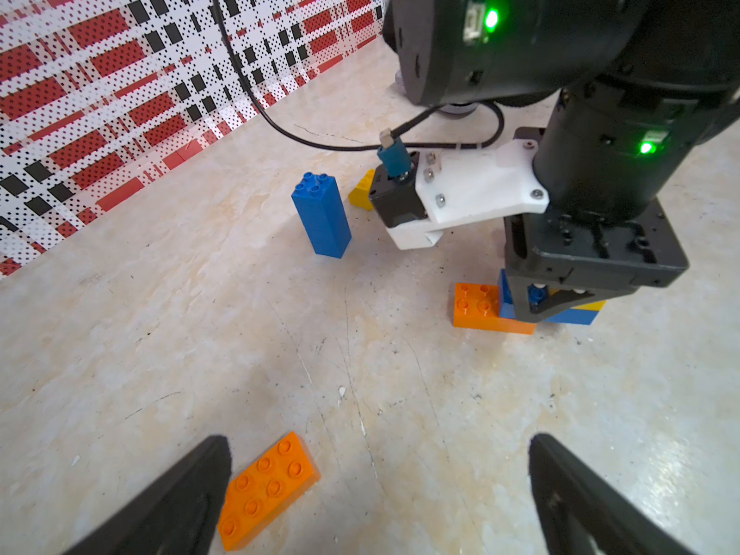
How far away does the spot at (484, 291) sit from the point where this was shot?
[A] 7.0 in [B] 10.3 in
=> B
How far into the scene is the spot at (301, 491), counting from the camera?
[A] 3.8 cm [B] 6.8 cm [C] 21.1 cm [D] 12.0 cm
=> C
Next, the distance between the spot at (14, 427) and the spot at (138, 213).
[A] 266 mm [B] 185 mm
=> A
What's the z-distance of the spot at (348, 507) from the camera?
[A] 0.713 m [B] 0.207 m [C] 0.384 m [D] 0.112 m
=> B
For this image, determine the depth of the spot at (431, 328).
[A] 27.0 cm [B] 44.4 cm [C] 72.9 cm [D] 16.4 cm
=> A
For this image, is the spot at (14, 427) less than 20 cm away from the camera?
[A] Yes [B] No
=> B
